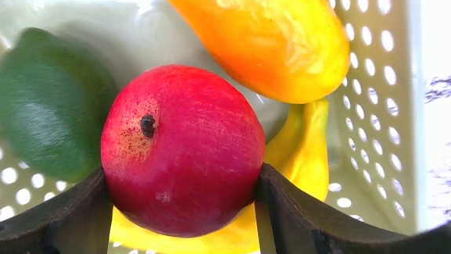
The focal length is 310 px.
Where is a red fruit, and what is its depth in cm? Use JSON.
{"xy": [184, 137], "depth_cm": 11.2}
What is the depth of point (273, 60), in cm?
14.1
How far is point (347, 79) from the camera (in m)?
0.170
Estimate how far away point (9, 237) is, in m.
0.064
